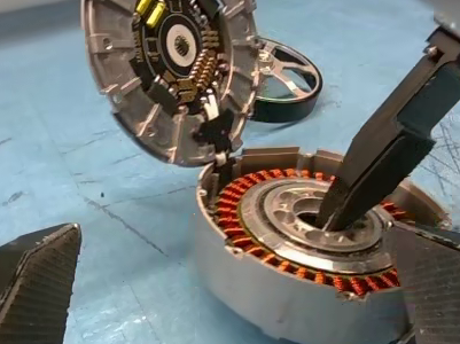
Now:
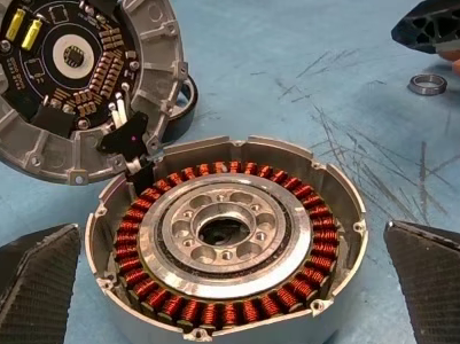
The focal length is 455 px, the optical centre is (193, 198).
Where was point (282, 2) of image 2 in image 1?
[413, 11]
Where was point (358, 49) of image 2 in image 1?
out of view
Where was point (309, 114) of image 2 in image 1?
hidden
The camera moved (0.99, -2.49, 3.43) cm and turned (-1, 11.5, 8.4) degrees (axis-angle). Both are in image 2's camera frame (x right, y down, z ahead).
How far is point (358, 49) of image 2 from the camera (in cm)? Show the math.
In image 1: out of view, so can't triangulate
Estimated depth ~ 31.4 cm
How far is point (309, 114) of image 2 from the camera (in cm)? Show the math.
In image 1: hidden, so can't triangulate
Estimated depth ~ 25.9 cm
